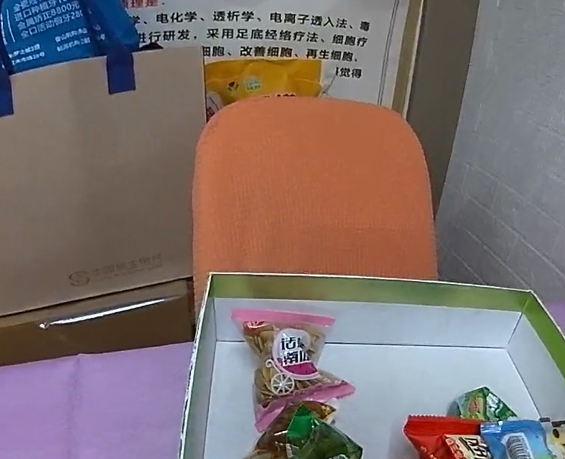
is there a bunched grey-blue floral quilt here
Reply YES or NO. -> NO.
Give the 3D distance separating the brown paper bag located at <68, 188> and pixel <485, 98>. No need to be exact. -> About 0.83 m.
